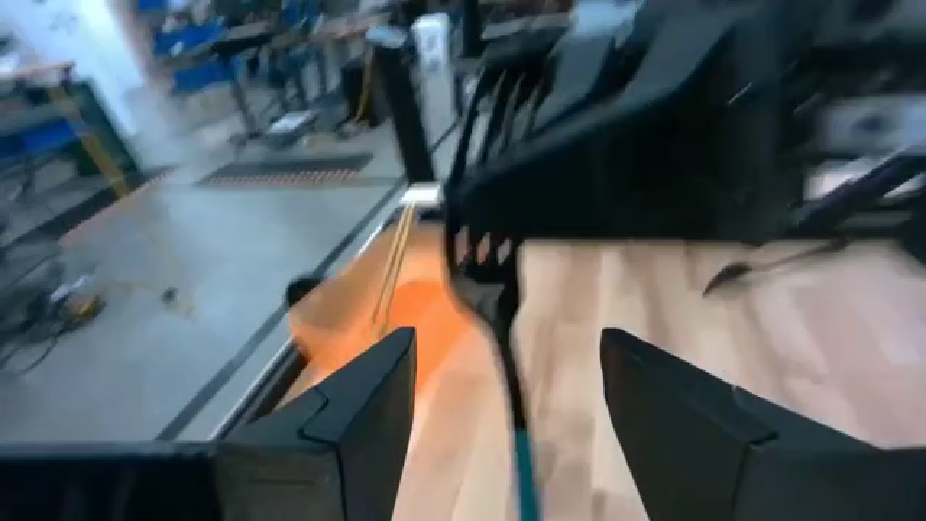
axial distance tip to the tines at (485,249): 1.2 cm
